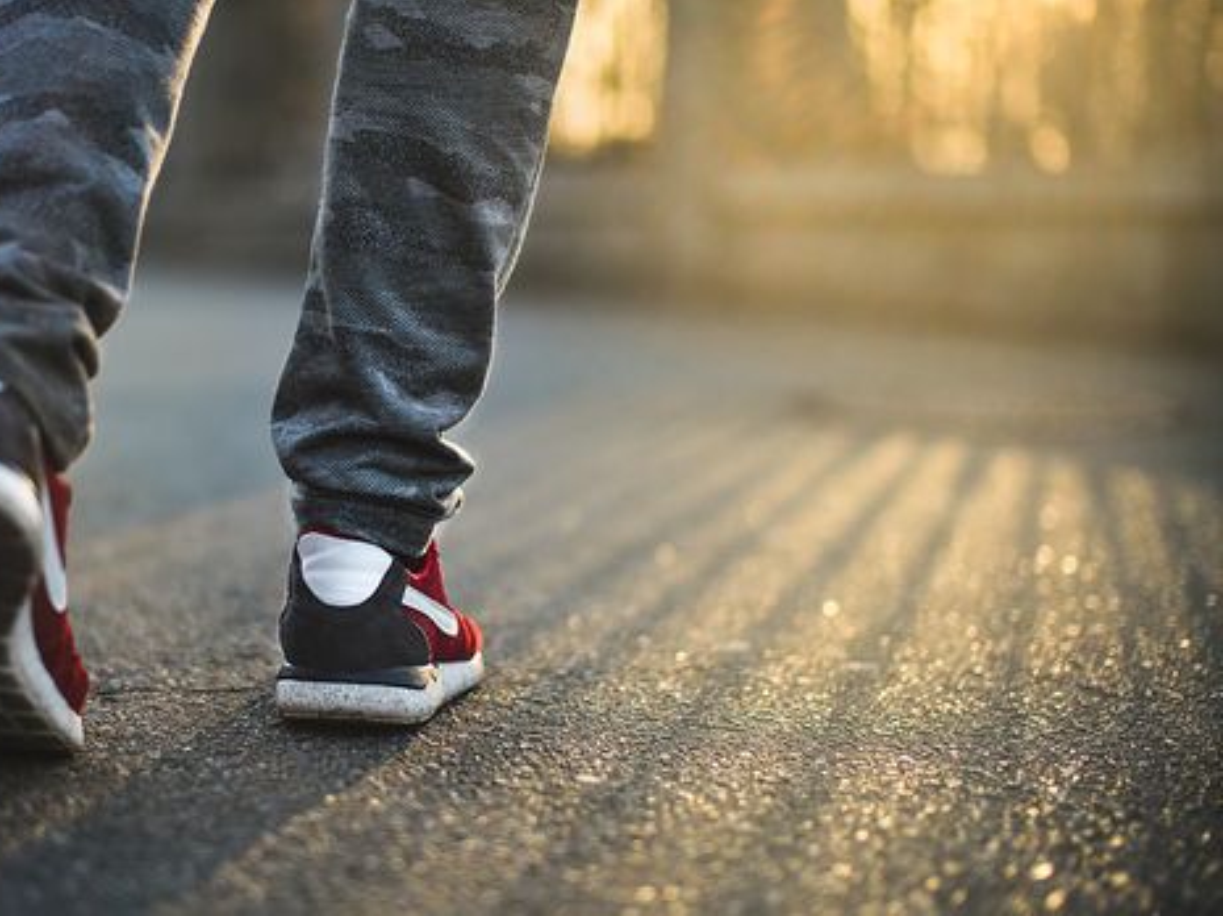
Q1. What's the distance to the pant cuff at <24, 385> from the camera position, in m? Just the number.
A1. 1.24

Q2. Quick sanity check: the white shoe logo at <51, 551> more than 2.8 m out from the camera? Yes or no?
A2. No.

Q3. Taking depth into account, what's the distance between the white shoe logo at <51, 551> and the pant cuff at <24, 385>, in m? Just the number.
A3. 0.11

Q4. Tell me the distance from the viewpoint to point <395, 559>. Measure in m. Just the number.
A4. 1.44

